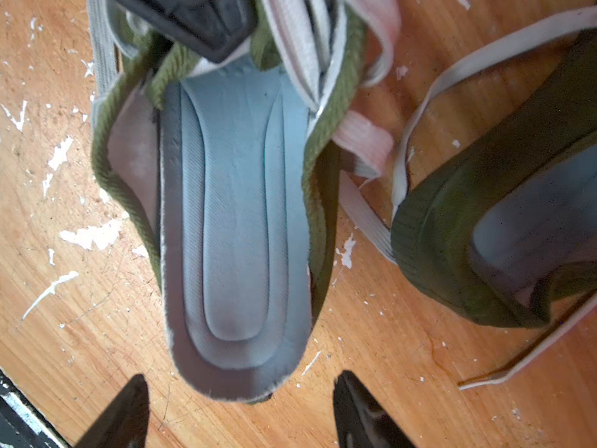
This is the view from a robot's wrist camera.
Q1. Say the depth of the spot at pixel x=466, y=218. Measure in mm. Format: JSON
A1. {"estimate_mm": 148}

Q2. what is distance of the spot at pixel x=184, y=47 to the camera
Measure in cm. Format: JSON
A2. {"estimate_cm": 7.5}

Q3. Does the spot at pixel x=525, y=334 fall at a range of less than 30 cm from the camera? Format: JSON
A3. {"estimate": true}

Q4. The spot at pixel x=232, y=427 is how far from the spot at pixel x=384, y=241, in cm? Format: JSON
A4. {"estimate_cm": 16.1}

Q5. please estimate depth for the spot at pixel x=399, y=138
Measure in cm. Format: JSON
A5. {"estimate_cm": 18.6}

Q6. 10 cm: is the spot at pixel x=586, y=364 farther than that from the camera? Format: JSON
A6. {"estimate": true}

